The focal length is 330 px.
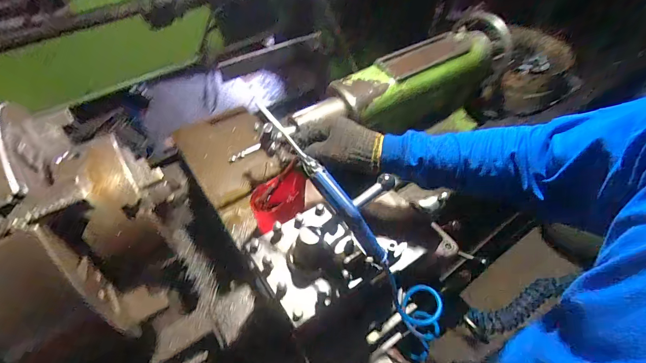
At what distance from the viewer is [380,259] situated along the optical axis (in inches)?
18.68

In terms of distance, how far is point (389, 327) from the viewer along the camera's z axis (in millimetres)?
585

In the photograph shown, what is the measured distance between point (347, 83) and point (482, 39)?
1.472ft

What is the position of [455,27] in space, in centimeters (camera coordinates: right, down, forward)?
(38.4, -44.5, 95.7)

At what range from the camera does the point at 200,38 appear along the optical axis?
1.409m

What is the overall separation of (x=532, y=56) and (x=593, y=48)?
7.21 inches

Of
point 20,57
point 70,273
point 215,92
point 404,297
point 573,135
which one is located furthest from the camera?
point 215,92

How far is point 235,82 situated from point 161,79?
0.400 meters

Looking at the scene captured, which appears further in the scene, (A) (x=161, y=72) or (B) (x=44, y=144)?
(A) (x=161, y=72)

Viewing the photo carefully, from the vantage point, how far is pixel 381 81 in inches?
29.11

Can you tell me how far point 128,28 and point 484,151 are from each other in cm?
157.2

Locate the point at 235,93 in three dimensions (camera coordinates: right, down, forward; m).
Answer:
(-0.524, -0.527, 1.979)

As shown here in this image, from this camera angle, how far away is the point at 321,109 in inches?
27.66

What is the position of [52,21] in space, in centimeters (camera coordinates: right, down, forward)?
(-105.1, -62.3, 128.4)

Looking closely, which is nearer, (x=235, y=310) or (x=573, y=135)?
(x=573, y=135)

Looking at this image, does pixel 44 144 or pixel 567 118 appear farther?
pixel 44 144

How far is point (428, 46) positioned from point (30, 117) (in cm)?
84.9

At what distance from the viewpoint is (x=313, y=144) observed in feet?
1.772

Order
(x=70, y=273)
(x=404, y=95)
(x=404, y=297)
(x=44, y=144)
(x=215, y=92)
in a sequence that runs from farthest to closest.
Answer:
(x=215, y=92), (x=404, y=95), (x=404, y=297), (x=44, y=144), (x=70, y=273)

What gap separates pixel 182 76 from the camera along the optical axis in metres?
1.659

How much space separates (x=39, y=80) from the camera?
148.2 cm

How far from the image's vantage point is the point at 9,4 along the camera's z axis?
3.877 feet

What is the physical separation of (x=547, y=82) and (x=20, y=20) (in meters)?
1.903
